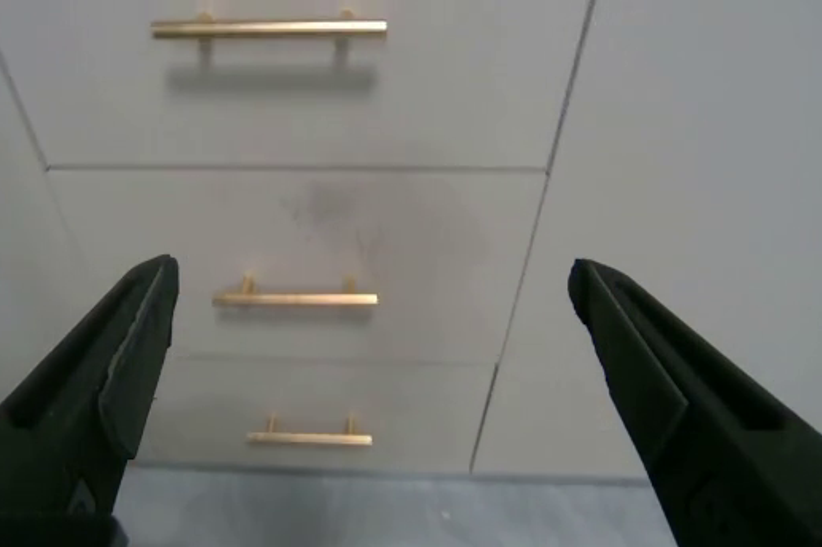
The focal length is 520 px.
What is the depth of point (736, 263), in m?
0.487
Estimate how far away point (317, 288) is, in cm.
51.1
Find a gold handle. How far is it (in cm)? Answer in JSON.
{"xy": [205, 29], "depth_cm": 32.3}
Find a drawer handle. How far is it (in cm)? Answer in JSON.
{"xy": [275, 438], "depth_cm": 66.1}
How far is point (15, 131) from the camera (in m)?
0.400
